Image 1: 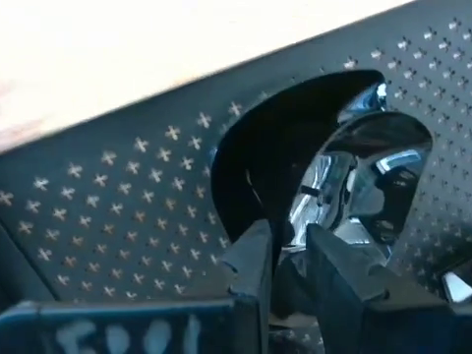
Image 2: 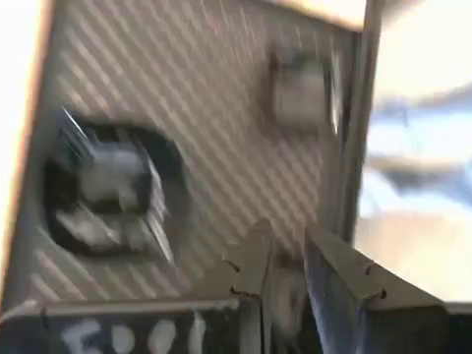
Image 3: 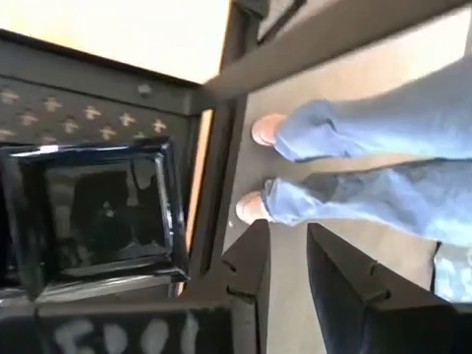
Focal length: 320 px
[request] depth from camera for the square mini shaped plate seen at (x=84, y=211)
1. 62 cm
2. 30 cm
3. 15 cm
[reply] 3
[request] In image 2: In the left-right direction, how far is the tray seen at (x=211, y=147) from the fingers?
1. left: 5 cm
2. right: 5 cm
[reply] 1
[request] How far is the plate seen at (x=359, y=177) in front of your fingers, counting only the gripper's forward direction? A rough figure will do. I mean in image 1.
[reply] 3 cm
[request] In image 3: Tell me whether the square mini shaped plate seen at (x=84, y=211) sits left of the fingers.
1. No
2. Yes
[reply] 2
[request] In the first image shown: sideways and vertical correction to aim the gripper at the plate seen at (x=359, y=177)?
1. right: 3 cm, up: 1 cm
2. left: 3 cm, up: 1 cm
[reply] 1
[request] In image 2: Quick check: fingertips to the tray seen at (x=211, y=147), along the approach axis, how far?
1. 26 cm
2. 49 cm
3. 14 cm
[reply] 3
